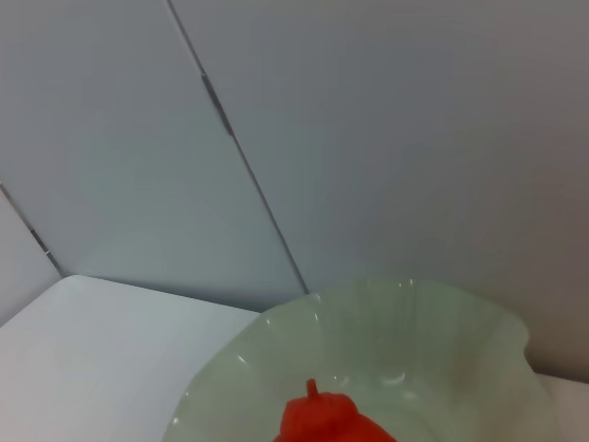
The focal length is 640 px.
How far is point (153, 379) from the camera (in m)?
0.536
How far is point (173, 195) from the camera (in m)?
0.538
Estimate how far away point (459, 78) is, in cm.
30.8
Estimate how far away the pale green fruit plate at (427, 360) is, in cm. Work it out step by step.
True span: about 21.9 cm
Opposite edges: (192, 380), (537, 380)
Apparent span = 537 - 192 = 345 px
Depth = focal length * true span / apparent span = 640 * 21.9 / 345 = 40.6 cm
